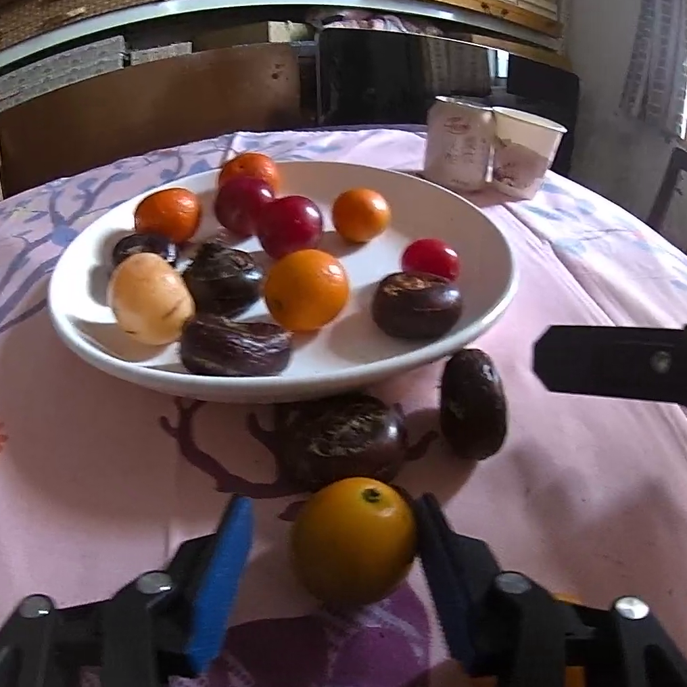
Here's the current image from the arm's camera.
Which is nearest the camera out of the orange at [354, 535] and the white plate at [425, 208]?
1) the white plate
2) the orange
2
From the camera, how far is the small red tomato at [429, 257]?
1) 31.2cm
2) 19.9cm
2
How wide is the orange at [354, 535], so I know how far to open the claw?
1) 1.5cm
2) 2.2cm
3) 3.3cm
3
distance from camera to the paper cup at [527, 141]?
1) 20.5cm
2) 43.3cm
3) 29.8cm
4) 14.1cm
3
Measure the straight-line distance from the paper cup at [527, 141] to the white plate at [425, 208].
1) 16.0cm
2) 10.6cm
1
